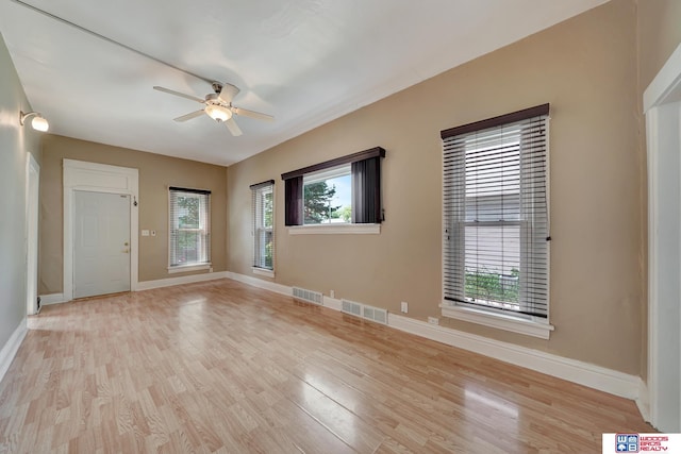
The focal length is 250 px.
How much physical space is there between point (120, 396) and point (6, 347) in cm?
147

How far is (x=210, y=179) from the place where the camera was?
611 centimetres

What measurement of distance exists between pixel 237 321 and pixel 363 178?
2470mm

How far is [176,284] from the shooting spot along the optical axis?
551 cm

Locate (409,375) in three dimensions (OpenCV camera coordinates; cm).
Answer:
(55, 120, 205)

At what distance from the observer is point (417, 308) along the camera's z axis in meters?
2.81

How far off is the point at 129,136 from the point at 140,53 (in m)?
2.78

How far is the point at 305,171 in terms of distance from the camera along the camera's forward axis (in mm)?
4129

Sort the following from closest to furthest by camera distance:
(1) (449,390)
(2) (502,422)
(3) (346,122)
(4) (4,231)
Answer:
(2) (502,422) < (1) (449,390) < (4) (4,231) < (3) (346,122)

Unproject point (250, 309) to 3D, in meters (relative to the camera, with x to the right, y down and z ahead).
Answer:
(-1.33, 1.23, 3.77)

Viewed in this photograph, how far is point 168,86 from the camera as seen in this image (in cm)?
290

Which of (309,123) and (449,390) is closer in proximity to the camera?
(449,390)

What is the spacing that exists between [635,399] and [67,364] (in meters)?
4.42

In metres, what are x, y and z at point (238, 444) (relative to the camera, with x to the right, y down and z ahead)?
(-0.56, 1.20, 1.40)

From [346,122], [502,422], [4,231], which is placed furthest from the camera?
[346,122]

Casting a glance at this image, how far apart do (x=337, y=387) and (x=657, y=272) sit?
2136 mm

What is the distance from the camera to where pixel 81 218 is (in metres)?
4.50

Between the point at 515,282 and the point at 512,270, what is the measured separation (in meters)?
0.10

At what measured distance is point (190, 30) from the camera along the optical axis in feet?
6.96

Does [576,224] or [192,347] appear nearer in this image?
[576,224]

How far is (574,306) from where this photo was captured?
76.7 inches

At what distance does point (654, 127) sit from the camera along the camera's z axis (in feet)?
4.96
